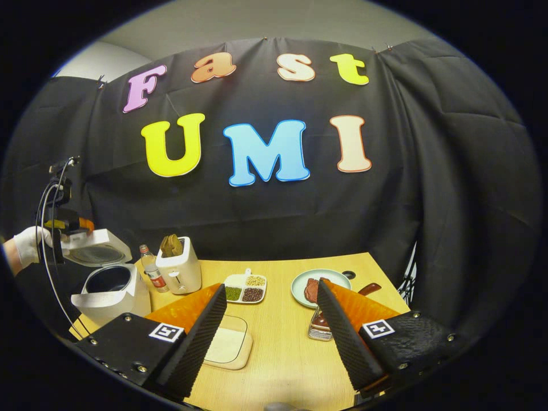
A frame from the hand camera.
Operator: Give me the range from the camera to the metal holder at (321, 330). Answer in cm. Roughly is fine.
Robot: Approximately 32 cm
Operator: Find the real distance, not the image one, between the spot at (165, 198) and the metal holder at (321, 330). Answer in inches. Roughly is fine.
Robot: Approximately 33 in
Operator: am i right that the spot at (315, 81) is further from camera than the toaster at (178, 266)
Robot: Yes
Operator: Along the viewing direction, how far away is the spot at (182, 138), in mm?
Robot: Approximately 691 mm
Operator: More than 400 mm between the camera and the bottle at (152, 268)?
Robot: Yes
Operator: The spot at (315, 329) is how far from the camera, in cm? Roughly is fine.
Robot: Approximately 33 cm
